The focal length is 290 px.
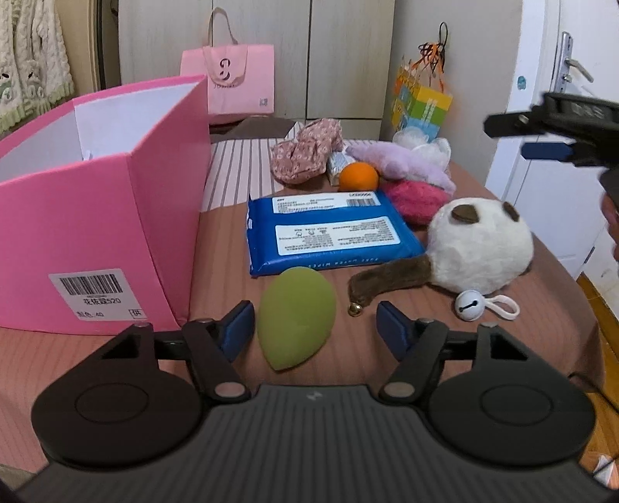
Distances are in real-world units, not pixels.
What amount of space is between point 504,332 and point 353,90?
3.790 feet

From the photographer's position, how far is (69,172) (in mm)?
77

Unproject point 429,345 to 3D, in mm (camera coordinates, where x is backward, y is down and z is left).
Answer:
(-82, 34, -37)

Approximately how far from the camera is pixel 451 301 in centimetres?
18.7

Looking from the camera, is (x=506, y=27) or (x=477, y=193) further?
(x=506, y=27)

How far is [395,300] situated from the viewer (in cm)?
18.5

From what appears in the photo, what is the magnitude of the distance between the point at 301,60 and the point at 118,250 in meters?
1.05

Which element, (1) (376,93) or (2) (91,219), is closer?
(2) (91,219)

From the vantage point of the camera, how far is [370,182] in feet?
0.84

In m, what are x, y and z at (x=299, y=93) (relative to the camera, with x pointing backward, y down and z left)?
(-0.995, -0.552, 0.051)

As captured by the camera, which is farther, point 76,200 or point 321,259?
point 321,259

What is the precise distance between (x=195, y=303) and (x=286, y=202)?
0.11m

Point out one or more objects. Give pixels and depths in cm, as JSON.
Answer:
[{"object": "bell", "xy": [470, 306], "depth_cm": 16.6}, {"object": "lilac plush", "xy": [406, 163], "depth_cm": 24.4}, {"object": "blue wipes pack", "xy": [333, 232], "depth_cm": 21.4}, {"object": "pink plush", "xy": [416, 199], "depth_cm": 23.4}, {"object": "open pink box", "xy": [105, 217], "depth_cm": 9.3}, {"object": "green egg-shaped sponge", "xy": [295, 318], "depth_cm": 13.2}]

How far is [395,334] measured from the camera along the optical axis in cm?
11.4

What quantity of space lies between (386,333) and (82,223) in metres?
0.14

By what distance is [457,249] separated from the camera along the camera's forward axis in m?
0.17

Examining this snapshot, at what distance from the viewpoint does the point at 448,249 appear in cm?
17.6

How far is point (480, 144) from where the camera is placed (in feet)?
2.09
